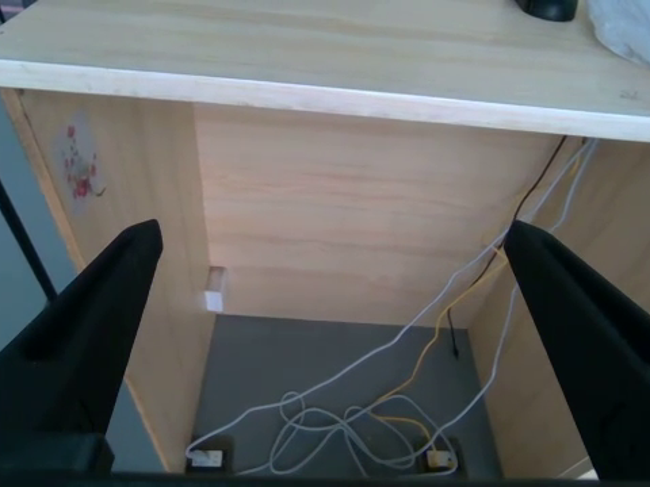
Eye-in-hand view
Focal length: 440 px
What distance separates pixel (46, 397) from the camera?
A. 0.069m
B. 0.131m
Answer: A.
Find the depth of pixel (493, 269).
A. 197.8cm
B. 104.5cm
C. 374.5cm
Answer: B.
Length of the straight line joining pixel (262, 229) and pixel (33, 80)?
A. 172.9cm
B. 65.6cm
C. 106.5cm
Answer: B.
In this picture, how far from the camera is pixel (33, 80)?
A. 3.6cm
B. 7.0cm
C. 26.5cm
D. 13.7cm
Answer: C.
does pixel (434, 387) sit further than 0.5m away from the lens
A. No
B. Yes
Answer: B.
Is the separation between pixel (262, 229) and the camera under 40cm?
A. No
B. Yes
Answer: A.
